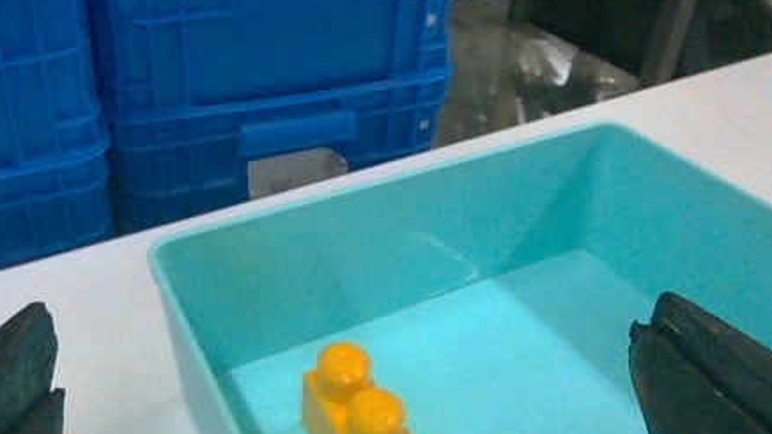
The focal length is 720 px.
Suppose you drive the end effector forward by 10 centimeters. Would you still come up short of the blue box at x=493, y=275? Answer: yes
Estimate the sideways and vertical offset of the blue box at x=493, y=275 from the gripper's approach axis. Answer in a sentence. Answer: Move the gripper 12.7 centimeters to the right and 24.3 centimeters down.
